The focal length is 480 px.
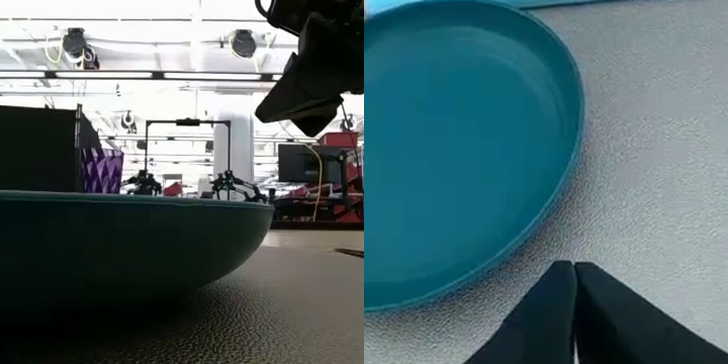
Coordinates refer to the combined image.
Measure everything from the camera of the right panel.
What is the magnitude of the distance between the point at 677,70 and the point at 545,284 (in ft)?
0.704

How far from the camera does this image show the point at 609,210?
0.235 metres

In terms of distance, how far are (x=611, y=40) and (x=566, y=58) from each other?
0.183ft

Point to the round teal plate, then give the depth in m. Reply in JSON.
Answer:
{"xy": [404, 150], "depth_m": 0.270}

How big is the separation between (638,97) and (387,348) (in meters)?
0.184

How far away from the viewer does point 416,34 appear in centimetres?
30.5

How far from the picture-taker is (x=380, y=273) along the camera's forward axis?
0.231 metres

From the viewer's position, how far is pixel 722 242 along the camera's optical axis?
0.217 meters

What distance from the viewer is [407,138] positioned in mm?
274

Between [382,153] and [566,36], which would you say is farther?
[566,36]

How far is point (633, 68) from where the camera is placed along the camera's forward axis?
28.1cm

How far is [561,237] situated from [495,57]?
0.398 feet

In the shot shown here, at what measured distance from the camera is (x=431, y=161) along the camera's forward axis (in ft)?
0.862

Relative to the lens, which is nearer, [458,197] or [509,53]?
[458,197]

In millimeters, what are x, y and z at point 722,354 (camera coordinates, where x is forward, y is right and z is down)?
(64, 24, 23)

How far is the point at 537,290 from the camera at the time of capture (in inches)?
3.39

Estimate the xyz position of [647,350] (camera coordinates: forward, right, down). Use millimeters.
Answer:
(64, 14, 23)
